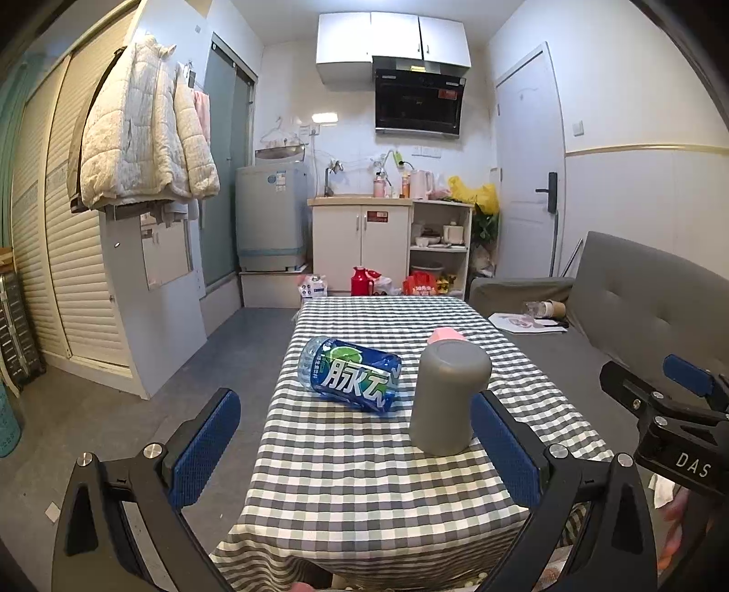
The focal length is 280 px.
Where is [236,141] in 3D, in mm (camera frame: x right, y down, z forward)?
(-940, -1362, 1796)

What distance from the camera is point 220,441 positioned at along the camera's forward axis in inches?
3.32

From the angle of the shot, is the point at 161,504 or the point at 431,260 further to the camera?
the point at 431,260

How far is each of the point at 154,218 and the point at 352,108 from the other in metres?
1.86

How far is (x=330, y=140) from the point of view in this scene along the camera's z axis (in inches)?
81.24

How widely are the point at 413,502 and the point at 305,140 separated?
2532 millimetres

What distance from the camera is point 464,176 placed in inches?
83.24

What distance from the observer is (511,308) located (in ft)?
3.66

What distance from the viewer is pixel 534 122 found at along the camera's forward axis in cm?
126.2

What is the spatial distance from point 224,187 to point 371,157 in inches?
47.76

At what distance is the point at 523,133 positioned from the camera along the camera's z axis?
1436 millimetres

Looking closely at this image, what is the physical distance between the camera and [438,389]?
225 millimetres

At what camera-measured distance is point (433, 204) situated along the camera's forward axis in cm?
200.8

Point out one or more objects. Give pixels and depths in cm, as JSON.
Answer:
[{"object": "blue drink bottle", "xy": [351, 374], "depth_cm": 29.7}, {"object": "checked tablecloth", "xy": [365, 478], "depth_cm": 22.3}, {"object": "grey cup", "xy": [447, 399], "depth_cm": 22.2}]

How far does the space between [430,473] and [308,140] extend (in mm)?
2498

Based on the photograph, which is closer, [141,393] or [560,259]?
[141,393]

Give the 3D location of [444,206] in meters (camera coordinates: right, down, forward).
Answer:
(0.721, -0.845, 2.048)
